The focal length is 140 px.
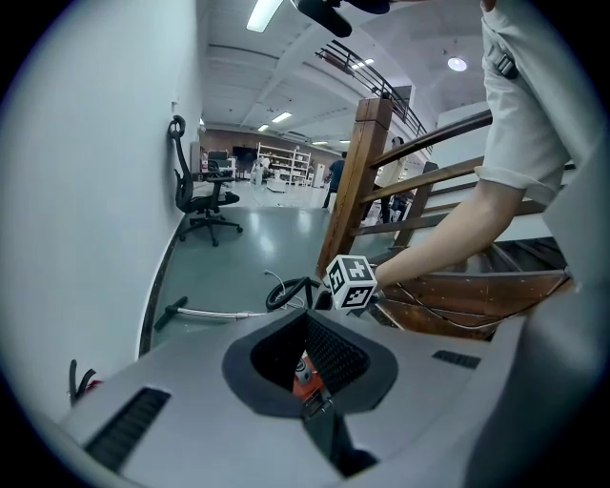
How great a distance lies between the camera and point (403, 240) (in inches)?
70.25

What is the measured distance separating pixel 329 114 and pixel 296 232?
145.98 inches

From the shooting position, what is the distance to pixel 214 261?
1.11m

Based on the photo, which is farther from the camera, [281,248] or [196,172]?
[196,172]

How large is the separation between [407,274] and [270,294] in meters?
0.80

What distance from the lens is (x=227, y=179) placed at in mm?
1098

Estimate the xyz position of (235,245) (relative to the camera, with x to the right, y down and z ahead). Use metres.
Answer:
(-0.696, 0.038, 1.386)

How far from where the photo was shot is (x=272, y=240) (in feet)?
5.30

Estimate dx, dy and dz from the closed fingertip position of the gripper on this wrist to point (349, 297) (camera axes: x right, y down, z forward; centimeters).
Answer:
(7.2, 4.7, 13.1)

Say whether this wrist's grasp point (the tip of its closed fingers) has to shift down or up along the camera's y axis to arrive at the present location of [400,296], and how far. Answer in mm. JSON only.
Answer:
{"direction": "down", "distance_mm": 280}

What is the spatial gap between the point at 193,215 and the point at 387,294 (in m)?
2.24

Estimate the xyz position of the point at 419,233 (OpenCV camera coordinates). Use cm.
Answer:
(157.9, -10.5, 166.9)

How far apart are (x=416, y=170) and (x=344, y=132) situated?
326.6 cm

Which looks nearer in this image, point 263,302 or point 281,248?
point 263,302

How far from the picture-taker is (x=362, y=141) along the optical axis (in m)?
0.68

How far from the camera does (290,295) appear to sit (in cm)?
67.6

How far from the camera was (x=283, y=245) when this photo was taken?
1572mm

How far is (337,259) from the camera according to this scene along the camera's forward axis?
26.6 centimetres

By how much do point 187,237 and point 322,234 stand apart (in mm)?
1689

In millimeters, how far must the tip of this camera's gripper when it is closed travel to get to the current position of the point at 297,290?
628

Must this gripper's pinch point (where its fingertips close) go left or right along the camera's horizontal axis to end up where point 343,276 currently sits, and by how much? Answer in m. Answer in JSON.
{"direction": "right", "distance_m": 0.060}

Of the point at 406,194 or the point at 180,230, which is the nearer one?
the point at 180,230

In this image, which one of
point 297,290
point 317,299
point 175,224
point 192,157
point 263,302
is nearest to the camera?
point 317,299

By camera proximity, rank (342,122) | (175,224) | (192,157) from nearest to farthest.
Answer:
(175,224), (192,157), (342,122)

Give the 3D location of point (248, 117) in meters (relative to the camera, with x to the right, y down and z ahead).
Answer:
(-1.913, -4.237, 3.842)

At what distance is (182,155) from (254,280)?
1.15 metres

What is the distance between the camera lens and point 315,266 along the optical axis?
1.35 meters
